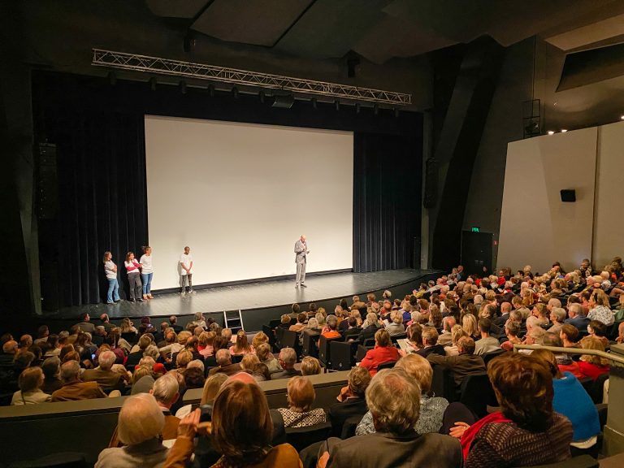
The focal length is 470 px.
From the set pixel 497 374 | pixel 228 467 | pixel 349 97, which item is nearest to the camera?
pixel 228 467

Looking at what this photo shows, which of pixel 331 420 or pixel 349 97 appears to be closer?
pixel 331 420

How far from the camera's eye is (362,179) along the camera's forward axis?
1428 cm

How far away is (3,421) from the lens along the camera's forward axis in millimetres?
2809

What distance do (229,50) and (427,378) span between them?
1011 centimetres

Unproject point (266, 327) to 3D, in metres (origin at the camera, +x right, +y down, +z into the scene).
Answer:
(-0.79, 1.65, 8.34)

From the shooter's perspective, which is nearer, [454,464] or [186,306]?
[454,464]

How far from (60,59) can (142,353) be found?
271 inches

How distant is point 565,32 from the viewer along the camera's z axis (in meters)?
11.3

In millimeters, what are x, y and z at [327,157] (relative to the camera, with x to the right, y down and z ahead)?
(431, -2199, 13570)

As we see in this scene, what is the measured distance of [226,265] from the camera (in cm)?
1208

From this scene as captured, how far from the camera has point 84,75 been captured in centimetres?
966

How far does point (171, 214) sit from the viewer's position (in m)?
11.3

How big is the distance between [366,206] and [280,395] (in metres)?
11.6

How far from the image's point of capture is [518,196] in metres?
12.6

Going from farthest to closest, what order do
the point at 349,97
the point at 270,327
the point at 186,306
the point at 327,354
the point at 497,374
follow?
the point at 349,97 → the point at 186,306 → the point at 270,327 → the point at 327,354 → the point at 497,374

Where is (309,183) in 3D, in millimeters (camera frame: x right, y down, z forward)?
(-57, -1424, 13289)

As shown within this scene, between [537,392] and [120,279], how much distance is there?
1027 cm

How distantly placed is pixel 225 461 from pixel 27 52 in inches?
392

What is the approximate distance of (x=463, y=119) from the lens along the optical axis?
13.6 m

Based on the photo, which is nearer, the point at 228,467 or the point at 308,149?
the point at 228,467

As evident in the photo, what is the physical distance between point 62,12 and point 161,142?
3.14 m

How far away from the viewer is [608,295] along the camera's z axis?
7871 mm
